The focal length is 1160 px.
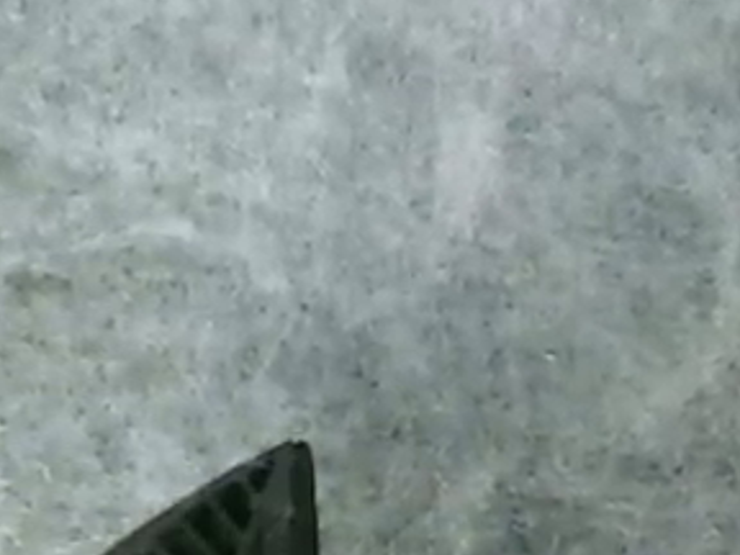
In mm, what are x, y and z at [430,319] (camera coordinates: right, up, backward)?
(7, -5, -144)

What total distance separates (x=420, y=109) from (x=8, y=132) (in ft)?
0.163

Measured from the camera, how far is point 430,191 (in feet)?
0.472

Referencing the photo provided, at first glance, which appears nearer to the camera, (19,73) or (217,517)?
(217,517)

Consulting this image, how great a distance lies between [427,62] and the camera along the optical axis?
0.143 metres

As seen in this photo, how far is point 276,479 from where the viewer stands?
0.392 ft

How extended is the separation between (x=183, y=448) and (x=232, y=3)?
0.179ft

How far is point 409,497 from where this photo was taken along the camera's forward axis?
14.4 centimetres

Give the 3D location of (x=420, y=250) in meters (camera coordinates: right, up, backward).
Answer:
(0.006, 0.003, -0.144)

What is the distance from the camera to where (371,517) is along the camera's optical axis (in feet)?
0.472

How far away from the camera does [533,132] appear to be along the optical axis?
14.4cm

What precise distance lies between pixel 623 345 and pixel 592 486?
0.018 meters

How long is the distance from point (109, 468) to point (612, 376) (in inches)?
2.49

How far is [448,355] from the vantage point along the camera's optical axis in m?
0.144

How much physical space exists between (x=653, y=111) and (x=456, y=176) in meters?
0.026

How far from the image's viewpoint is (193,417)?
142 millimetres

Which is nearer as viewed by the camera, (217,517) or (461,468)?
(217,517)

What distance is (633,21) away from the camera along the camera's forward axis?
0.145 m

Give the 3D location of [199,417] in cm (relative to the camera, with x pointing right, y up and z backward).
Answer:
(-2.1, -1.7, -14.2)

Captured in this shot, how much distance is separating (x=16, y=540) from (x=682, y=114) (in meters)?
0.097
